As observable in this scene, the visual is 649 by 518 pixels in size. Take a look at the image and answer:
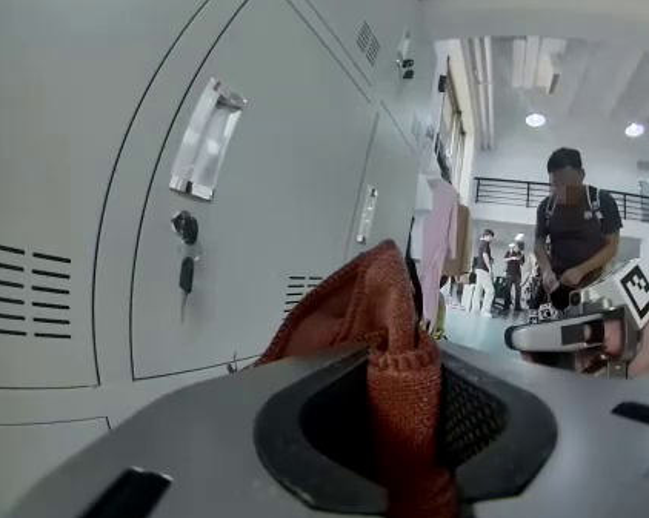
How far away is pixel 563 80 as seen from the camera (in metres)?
2.044

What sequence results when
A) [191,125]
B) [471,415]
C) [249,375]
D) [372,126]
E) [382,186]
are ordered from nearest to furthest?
1. [471,415]
2. [249,375]
3. [191,125]
4. [372,126]
5. [382,186]

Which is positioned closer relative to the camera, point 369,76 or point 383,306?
point 383,306

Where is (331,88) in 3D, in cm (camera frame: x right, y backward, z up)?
(-0.3, -28.5, 24.2)

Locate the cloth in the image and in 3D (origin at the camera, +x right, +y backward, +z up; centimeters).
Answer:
[388,363], at (2.1, -7.9, -3.8)

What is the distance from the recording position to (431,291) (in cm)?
127.1

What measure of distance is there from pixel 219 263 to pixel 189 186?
7.7 centimetres

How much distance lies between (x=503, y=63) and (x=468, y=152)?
7.530 feet

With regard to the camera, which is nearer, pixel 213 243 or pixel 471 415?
pixel 471 415

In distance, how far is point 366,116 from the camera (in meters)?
0.361

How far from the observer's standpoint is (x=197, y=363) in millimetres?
232

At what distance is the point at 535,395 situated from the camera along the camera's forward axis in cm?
4.5

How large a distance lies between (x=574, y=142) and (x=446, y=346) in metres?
7.047

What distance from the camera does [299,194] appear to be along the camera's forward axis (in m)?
0.294

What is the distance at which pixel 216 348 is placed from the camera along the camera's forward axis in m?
0.247

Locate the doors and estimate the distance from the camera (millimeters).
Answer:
[254,225], 257 millimeters

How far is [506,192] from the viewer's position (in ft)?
14.719

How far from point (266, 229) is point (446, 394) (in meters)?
0.240

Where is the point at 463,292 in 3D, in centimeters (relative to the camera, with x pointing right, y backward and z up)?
(258.6, -386.8, -71.4)
